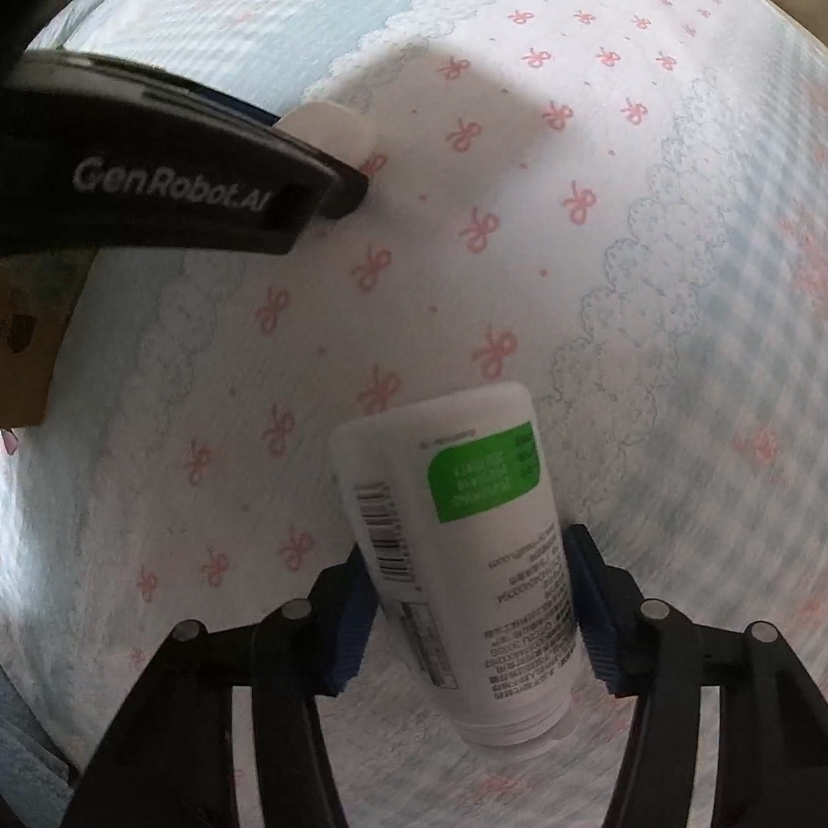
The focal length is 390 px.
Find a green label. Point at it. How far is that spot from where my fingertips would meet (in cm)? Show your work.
Where the fingertips would meet: at (475, 541), depth ≈ 12.9 cm
Green label: at (479, 476), depth ≈ 7.6 cm
Ahead = object depth - fingertip depth = 7.6 - 12.9 = -5.3 cm
Right of the fingertips ≈ 0.0 cm
Down from the fingertips ≈ -2.8 cm
Distance = √(ahead² + right² + down²) = √((-5.3)² + 0.0² + (-2.8)²) = 6.0 cm
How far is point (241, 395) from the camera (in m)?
0.11
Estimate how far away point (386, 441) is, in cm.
7.5
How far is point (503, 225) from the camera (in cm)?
10.5
